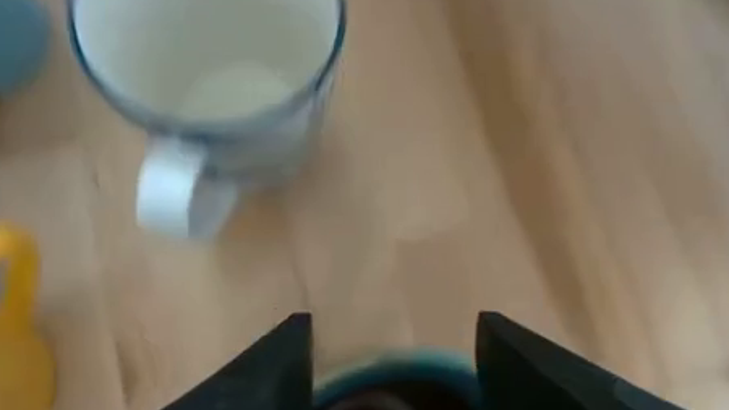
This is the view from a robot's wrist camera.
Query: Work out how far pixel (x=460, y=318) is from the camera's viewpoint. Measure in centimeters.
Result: roughly 25.7 centimeters
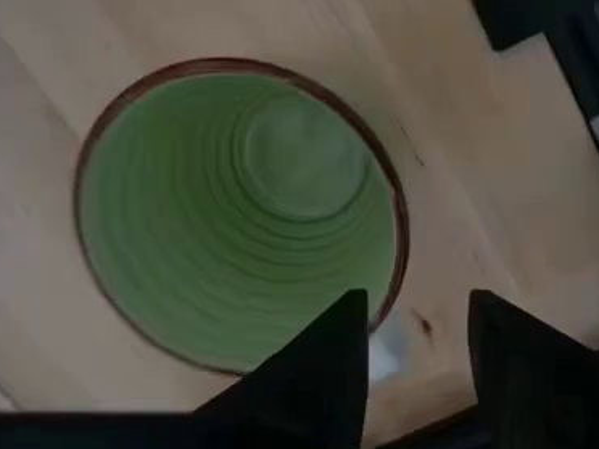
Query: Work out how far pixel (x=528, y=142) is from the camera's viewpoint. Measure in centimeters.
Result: roughly 21.3 centimeters
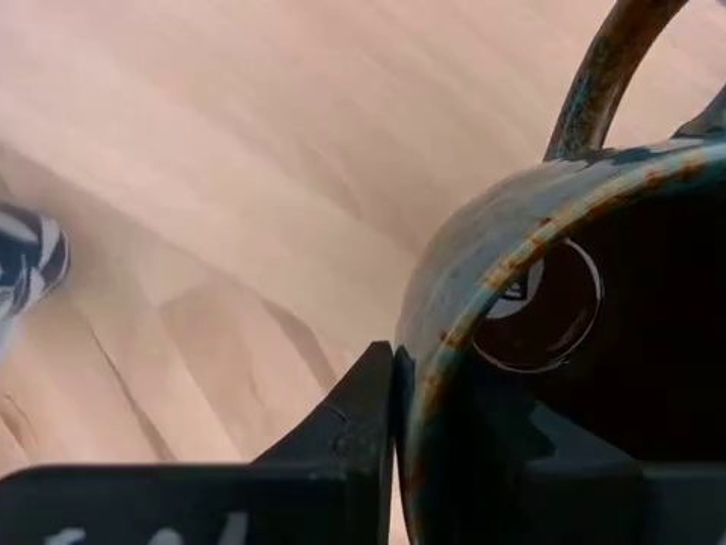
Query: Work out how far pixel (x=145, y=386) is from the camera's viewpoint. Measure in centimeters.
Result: roughly 35.8 centimeters
